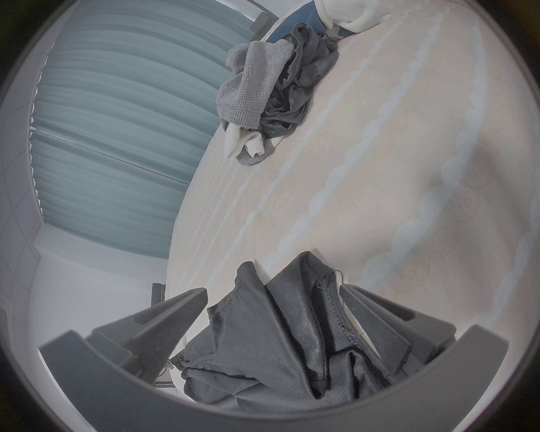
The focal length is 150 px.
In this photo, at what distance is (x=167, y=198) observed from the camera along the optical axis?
1.505 metres

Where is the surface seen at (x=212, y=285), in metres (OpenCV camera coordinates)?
(-0.116, 0.140, 0.269)

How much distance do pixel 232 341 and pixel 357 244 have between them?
0.700 feet

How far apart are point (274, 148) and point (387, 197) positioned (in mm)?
185

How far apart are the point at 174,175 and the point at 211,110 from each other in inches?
30.42

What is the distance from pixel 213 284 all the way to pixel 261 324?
0.526 ft

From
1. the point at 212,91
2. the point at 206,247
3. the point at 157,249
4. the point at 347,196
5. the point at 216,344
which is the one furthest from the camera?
the point at 157,249

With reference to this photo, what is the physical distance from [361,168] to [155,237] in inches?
96.90

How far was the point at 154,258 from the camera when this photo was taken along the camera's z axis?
79.86 inches

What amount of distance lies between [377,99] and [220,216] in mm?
337

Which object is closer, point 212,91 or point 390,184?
point 390,184

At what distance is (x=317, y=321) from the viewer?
0.098 m

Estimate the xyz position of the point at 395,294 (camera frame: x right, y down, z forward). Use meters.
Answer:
(0.080, 0.050, 0.068)

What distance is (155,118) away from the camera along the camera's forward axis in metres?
0.946

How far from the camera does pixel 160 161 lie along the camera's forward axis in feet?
3.972

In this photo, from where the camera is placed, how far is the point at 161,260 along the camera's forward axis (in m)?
2.102

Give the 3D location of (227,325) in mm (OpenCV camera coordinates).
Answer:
(-65, 167, 187)

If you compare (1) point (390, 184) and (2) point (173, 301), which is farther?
(1) point (390, 184)

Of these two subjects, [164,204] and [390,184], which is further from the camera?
[164,204]

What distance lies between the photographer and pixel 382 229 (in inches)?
3.43

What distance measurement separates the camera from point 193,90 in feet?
3.050

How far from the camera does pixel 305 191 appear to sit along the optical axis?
15.2cm

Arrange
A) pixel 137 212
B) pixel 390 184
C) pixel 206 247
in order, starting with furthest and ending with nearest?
pixel 137 212
pixel 206 247
pixel 390 184
